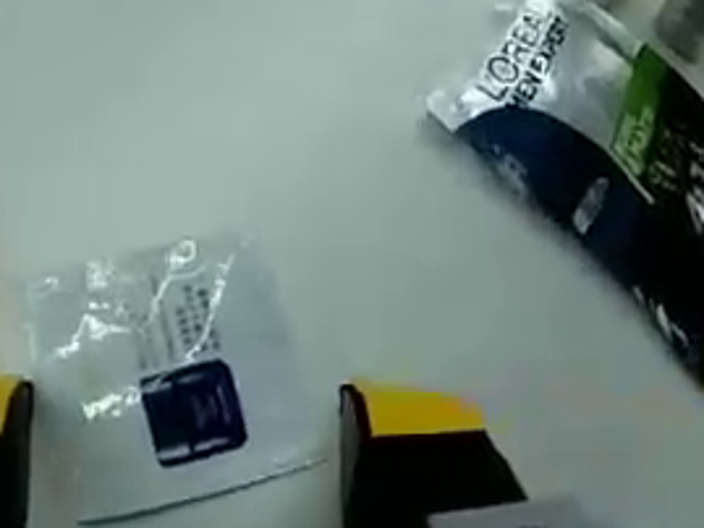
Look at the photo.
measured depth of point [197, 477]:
12.3 centimeters
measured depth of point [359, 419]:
10.4 centimeters
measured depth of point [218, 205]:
14.5 centimeters
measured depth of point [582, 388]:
15.9 centimeters
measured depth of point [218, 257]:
14.0 centimeters
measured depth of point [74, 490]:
11.3 centimeters
